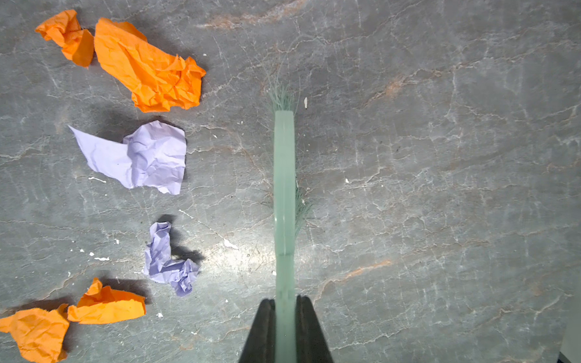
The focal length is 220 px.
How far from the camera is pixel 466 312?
10.23 inches

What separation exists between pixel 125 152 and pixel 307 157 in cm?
15.6

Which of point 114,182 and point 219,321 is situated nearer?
point 114,182

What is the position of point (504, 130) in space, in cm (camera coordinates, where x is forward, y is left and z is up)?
(23.1, -21.8, 4.9)

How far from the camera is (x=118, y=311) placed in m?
0.203

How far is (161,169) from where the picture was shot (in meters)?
0.198

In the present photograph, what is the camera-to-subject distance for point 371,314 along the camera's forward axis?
24.8cm

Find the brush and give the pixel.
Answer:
(283,176)

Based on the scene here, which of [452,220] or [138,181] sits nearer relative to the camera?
[138,181]

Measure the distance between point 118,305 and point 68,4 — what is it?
0.822 feet

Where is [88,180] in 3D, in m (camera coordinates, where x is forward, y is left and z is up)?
(0.198, 0.189, 0.001)

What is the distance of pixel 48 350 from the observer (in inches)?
7.91

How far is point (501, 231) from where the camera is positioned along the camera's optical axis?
0.248 metres

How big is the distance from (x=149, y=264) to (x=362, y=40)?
0.271 metres

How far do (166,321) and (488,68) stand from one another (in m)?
0.404

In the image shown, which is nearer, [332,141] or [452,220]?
[332,141]

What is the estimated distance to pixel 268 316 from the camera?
7.8cm

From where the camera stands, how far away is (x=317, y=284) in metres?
0.236
